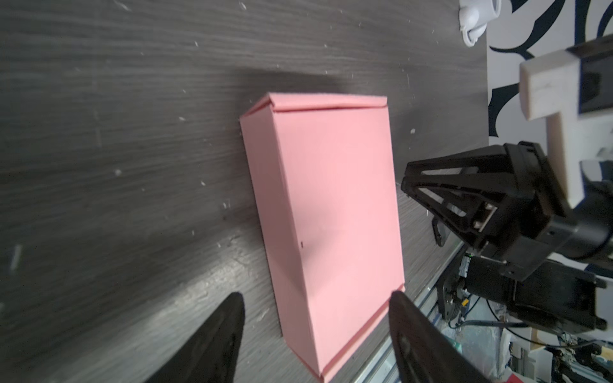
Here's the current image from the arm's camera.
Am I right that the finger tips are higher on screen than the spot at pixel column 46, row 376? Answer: Yes.
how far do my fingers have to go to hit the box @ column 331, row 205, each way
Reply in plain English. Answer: The move is 12 millimetres to the right, 19 millimetres up and 48 millimetres forward.
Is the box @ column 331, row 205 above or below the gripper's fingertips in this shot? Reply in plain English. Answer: The box @ column 331, row 205 appears above the gripper's fingertips in the shot.
